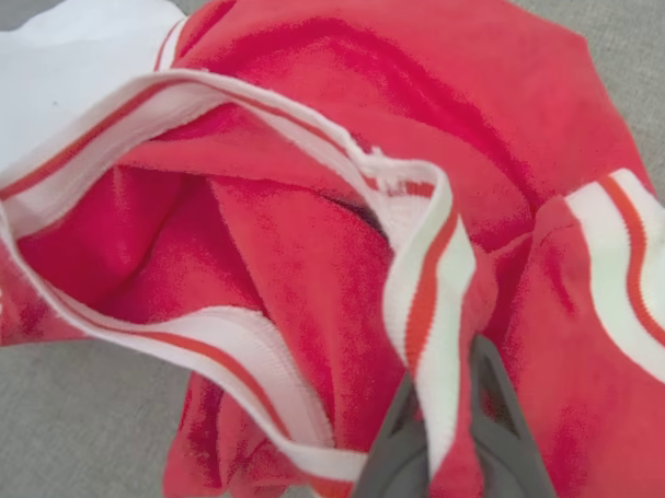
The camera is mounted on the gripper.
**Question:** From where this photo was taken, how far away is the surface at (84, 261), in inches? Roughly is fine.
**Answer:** That's 7 inches.

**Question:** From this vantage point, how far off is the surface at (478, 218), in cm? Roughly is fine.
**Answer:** It's roughly 15 centimeters from the lens.

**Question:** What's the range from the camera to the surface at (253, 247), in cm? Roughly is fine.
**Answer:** About 15 centimeters from the camera.

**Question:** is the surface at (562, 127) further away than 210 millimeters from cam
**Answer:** No

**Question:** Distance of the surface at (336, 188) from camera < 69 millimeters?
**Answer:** No

